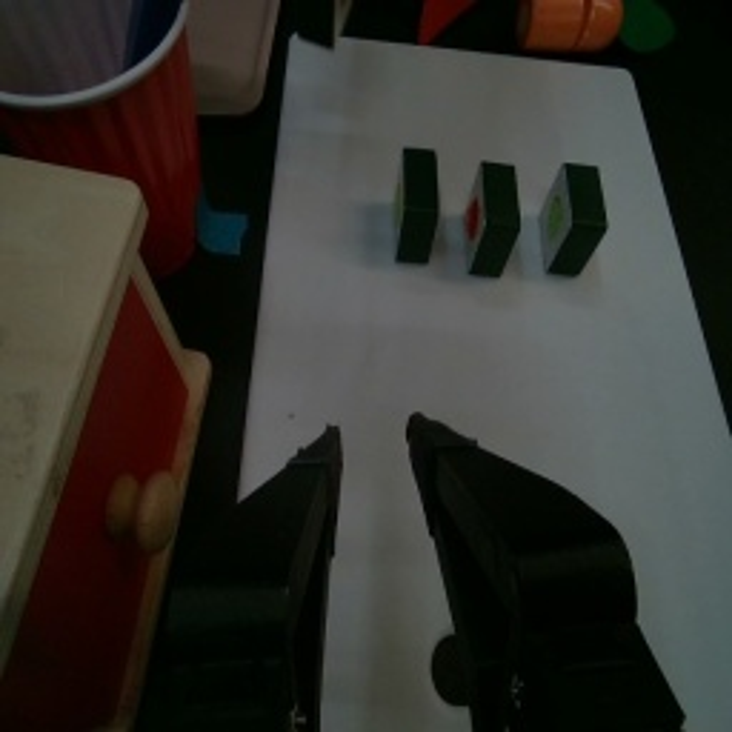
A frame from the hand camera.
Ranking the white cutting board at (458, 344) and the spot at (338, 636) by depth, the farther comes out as the white cutting board at (458, 344).
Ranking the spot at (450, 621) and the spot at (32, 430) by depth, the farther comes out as the spot at (450, 621).
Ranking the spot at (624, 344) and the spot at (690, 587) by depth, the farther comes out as the spot at (624, 344).
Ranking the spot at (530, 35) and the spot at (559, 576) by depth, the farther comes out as the spot at (530, 35).
